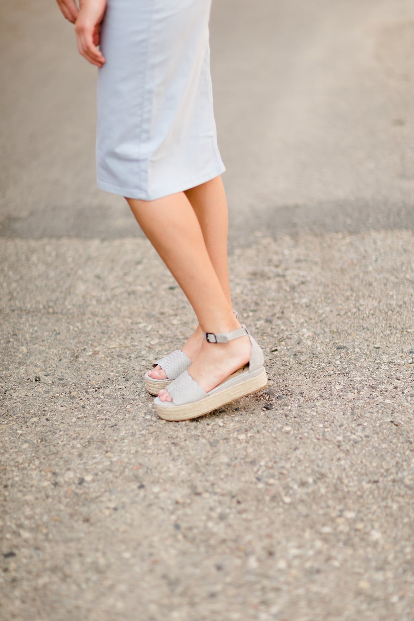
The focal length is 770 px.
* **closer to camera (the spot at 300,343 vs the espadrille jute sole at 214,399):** The espadrille jute sole at 214,399
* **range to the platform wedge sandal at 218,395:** 5 feet
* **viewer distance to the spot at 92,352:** 6 feet
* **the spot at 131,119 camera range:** 5 feet
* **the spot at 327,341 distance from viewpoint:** 6 feet
